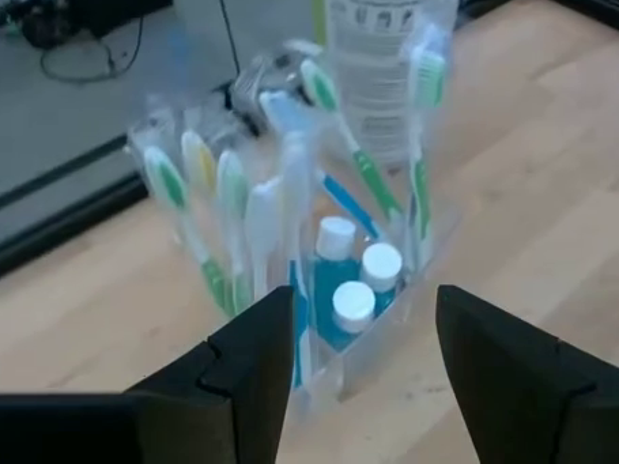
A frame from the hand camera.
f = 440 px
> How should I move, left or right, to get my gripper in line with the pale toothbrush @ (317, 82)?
Easy: left.
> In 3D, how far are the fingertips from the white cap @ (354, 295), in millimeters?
The fingertips are 129 millimeters from the white cap @ (354, 295).
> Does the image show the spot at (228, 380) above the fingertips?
No.
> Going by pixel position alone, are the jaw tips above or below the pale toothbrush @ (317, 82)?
The jaw tips appear below the pale toothbrush @ (317, 82) in the picture.
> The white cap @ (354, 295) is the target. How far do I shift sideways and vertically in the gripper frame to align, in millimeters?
The in-plane displacement from the gripper axis to the white cap @ (354, 295) amounts to 6 millimeters to the right and 62 millimeters down.
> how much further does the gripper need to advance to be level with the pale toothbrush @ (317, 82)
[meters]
Roughly 0.144 meters.
